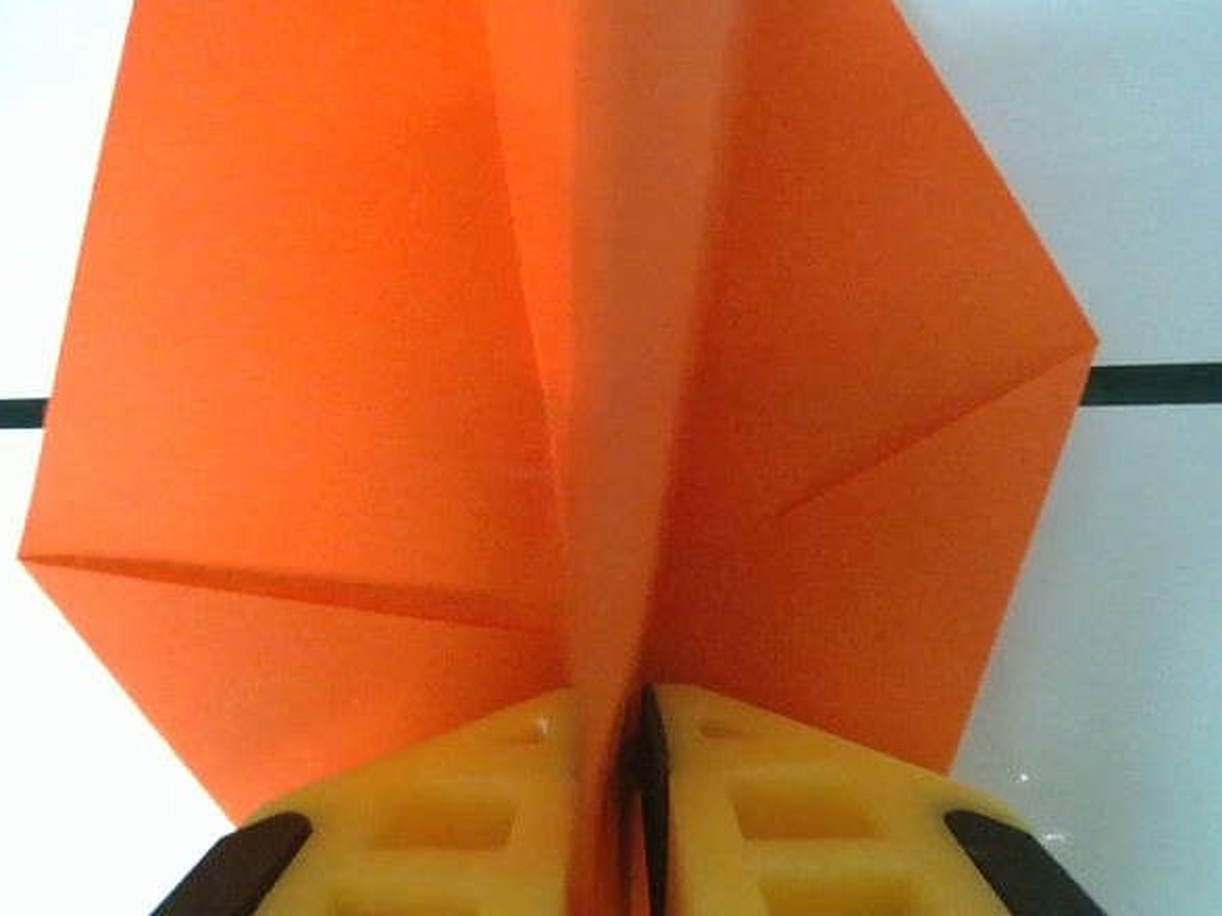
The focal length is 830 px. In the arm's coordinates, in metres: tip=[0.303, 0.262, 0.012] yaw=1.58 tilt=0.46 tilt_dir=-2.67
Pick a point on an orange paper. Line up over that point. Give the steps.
Orange paper: at (717, 438)
Spot straight below the gripper: (625, 728)
Gap right in the picture ≈ 0.011 m
Gap up in the picture ≈ 0.033 m
Picture right, in the arm's axes = (cos(yaw), sin(yaw)) = (cos(1.58), sin(1.58)) = (-0.009, 1.000)
Picture up, in the arm's axes = (-sin(yaw), cos(yaw)) = (-1.000, -0.009)
Move = gap right · picture right + gap up · picture up = 0.011 · (-0.009, 1.000) + 0.033 · (-1.000, -0.009) = (-0.033, 0.011) m
Goal = tip + move = (0.303, 0.262) + (-0.033, 0.011) = (0.270, 0.273) m
Length of the move = √((-0.033)² + 0.011²) = 0.035 m
Already lined up (within 0.02 m)? 0.035 ≥ 0.02, so no
